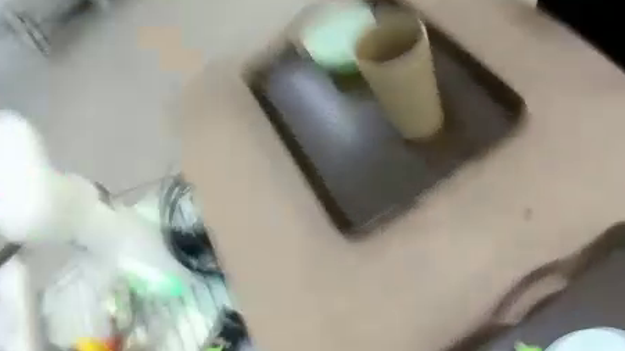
How wide does the hand have to open to take the cup at (403, 99)?
2.8 inches.
At what distance from the camera does the cup at (403, 99) appear?
22.2 inches.
